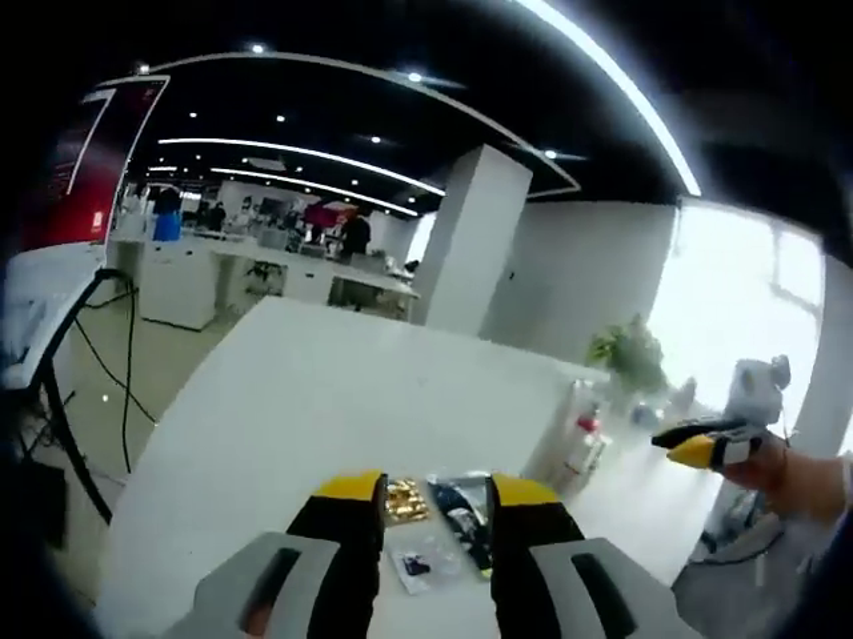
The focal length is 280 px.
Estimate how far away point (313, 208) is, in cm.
396.4
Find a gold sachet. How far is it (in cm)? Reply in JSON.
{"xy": [404, 499], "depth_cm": 28.7}
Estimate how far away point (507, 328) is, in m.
3.525
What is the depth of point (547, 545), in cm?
5.9
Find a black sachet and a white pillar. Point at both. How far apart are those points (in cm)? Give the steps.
Black sachet: pixel (464, 513), depth ≈ 28.7 cm
White pillar: pixel (473, 240), depth ≈ 269.8 cm
Difference in the image plane ≈ 130.1 cm
Depth difference = 269.8 - 28.7 = 241.1 cm
Straight-line distance = √(difference in the image plane² + depth difference²) = √(130.1² + 241.1²) = 274.0 cm
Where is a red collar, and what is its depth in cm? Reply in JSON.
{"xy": [587, 425], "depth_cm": 33.3}
